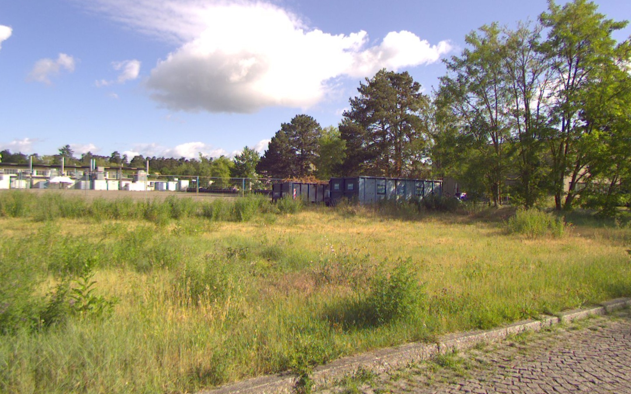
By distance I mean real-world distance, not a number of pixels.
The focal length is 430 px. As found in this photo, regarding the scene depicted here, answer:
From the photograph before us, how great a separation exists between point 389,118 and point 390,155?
647 inches

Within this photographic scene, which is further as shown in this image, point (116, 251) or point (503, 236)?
point (503, 236)

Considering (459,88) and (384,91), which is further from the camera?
(384,91)

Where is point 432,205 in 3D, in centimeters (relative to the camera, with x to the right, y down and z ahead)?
(595, 43, 2219)

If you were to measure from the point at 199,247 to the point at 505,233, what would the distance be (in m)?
9.29

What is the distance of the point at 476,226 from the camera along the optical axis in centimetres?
1513

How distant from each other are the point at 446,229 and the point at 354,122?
46960 mm

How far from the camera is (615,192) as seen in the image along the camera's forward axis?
19.0 metres

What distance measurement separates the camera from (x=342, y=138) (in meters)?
75.6

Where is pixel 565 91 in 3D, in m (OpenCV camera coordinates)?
(10.51, -4.26, 18.43)

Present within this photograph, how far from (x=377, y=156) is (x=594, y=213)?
130 ft

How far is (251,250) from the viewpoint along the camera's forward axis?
9242 mm

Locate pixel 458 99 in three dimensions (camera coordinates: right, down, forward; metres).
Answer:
(8.19, -5.40, 24.89)

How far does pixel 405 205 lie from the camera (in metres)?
18.5

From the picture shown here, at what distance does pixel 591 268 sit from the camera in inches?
278

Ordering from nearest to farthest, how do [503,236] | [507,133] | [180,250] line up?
[180,250] → [503,236] → [507,133]

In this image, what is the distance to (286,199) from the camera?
18.3 meters

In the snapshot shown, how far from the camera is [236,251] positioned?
9.10m

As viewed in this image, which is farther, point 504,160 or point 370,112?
point 370,112

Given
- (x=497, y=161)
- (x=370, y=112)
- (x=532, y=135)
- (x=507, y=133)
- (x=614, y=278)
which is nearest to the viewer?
(x=614, y=278)

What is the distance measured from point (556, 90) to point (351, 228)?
49.1ft

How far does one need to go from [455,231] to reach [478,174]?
8.52m

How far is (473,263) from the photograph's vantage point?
838cm
